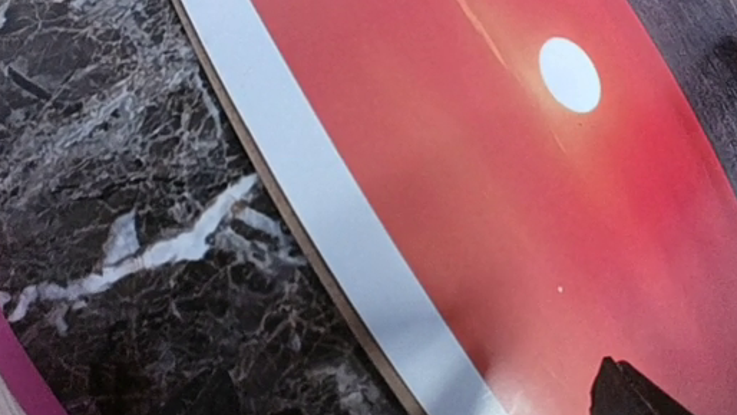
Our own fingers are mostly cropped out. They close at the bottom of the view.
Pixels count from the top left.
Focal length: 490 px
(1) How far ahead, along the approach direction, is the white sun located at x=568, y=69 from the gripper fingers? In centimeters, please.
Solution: The white sun located at x=568, y=69: 8.6 centimeters.
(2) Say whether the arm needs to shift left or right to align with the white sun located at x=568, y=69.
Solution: Right, I think.
